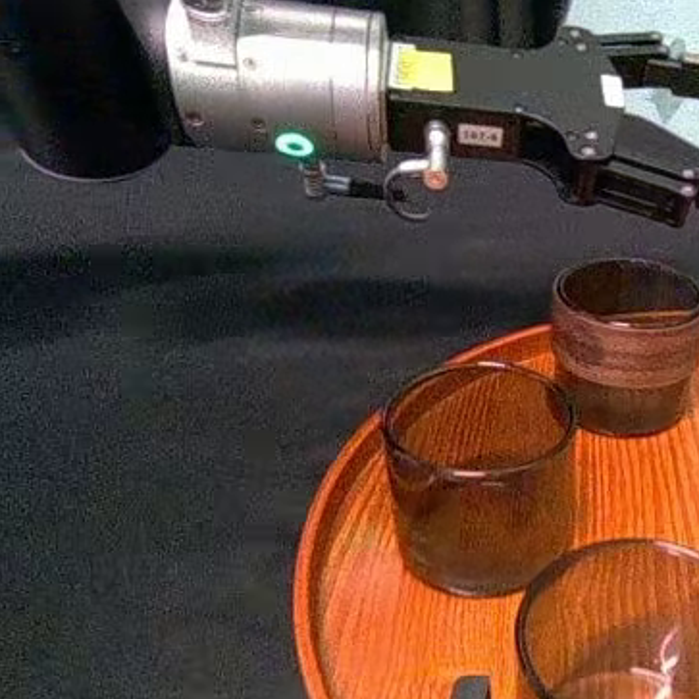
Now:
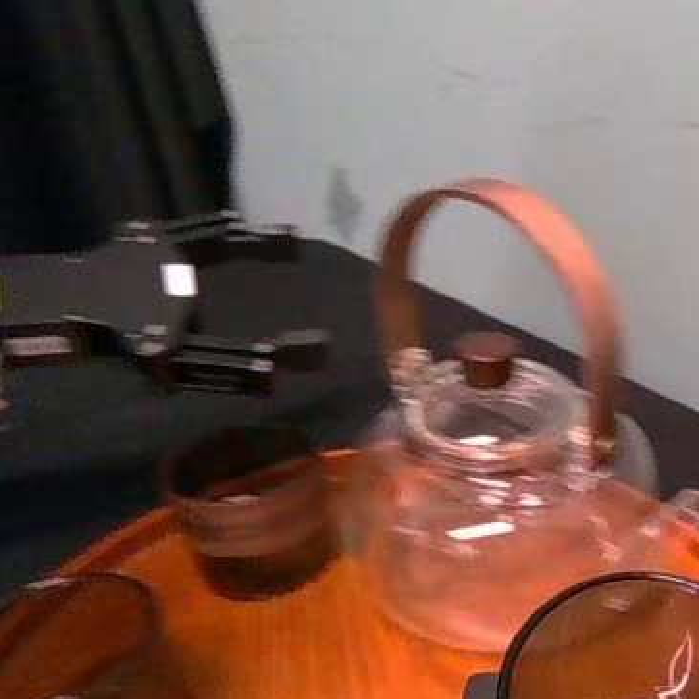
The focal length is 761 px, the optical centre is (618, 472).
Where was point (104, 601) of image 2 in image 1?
[508, 394]
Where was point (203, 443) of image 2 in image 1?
[585, 268]
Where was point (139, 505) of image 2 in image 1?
[489, 325]
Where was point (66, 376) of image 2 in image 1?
[417, 200]
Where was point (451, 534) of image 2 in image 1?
out of view
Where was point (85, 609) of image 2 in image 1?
[489, 397]
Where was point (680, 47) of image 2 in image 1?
out of view
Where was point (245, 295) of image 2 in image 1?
hidden
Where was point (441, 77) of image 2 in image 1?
out of view
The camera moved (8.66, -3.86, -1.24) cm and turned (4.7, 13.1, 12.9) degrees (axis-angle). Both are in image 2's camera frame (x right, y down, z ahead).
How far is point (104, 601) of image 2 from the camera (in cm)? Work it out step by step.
In image 1: (508, 394)
Lens distortion: small
With the camera's turn undone = (508, 394) rotated by (-4.7, -13.1, -12.9) degrees = (314, 502)
Parallax in x = 314 - 104 = 210 px
Pixels from centre = 314 - 618 = -304 px
Depth = (focal length * move right - pixels from centre * move ahead) / parallax = (761 * 8.66 - (-304) * (-1.24)) / 210 = (6590.26 - 376.96) / 210 = 6213.3 / 210 = 29.6 cm
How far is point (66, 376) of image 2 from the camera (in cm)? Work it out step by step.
In image 1: (417, 200)
Lens distortion: too large to triangulate
Depth by eye: about 55.5 cm
